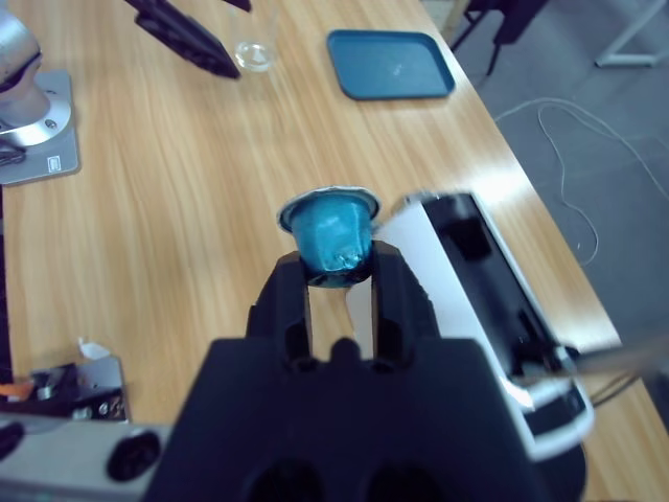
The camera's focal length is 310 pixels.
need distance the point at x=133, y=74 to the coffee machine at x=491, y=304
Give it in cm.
61.0 cm
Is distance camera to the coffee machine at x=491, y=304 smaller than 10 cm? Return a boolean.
false
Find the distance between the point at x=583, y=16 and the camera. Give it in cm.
241.4 cm
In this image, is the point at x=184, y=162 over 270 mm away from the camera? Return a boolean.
true
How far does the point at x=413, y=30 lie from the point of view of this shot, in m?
0.662 m
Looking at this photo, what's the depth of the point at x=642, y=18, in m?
1.923 m
